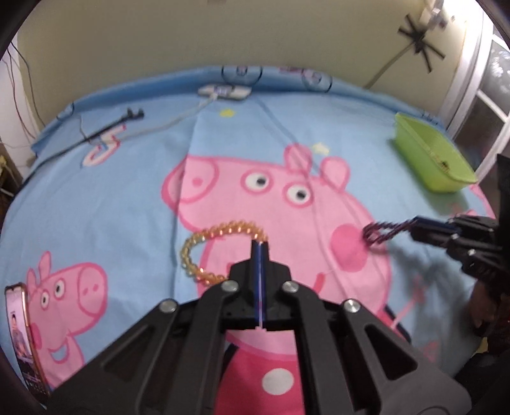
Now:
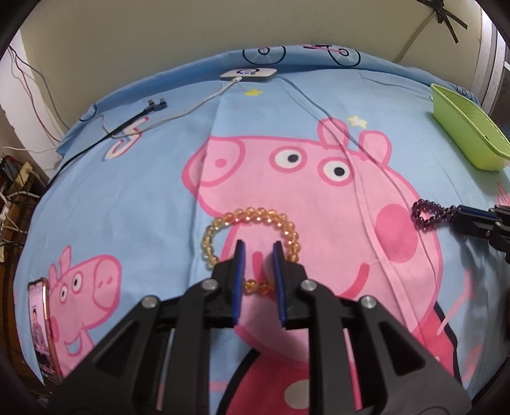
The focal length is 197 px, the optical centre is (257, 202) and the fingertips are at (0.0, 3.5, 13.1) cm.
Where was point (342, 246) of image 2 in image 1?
[301, 259]
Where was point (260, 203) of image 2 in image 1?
[233, 221]
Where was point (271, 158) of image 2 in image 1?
[242, 180]
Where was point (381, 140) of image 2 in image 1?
[340, 166]
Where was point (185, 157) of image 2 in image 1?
[164, 173]
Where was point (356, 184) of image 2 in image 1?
[316, 206]
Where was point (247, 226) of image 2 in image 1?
[221, 240]
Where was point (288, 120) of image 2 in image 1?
[258, 144]
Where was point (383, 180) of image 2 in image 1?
[340, 203]
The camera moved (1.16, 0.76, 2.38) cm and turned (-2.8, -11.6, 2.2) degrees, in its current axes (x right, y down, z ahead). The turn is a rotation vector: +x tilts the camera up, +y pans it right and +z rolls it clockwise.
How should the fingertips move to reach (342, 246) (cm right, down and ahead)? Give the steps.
Same point in image 1: (301, 259)
Lens distortion: small
Corrected for the turn = (301, 259) rotated by (2.8, 11.6, -2.2) degrees = (347, 250)
Parallax in x = 347 - 342 = 5 px, too small to triangulate
Depth by eye ~ 12.2 cm
Right of the camera ~ 5.7 cm
Down from the camera ~ 2.9 cm
From the fingertips = (right, down, depth) - fingertips = (5.7, 2.9, 12.2) - (0.0, 3.5, 13.1) = (5.7, -0.6, -0.9) cm
Between the fingers? no
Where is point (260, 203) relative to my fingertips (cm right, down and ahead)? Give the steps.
Same point in image 1: (233, 221)
Lens distortion: too large to triangulate
Depth by eye ~ 14.8 cm
Right of the camera = (x - centre x) * depth / focal length = (260 - 257) * 14.8 / 197 = 0.2 cm
Down from the camera = (y - centre y) * depth / focal length = (203 - 202) * 14.8 / 197 = 0.1 cm
From the fingertips = (right, down, depth) - fingertips = (0.2, 0.1, 14.8) - (0.0, 3.5, 13.1) = (0.2, -3.4, 1.7) cm
Between the fingers? no
